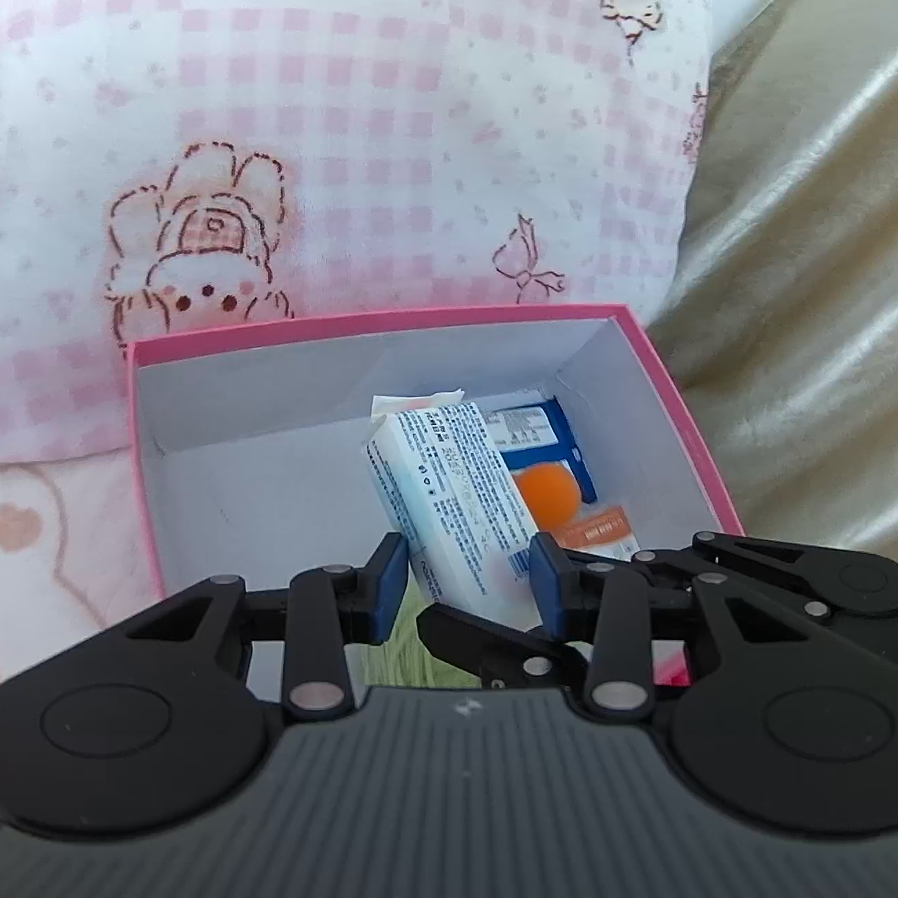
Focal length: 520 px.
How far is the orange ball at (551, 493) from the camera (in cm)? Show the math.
Actual span ≈ 3.9 cm
Opposite edges: (537, 464), (566, 523)
Apparent span = √((566 − 537)² + (523 − 464)²) = 66 px
Distance = focal length × actual span ÷ apparent span = 520 × 3.9 ÷ 66 = 30.7 cm
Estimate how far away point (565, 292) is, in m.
0.374
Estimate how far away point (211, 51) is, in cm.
17.6
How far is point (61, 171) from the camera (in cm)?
16.2
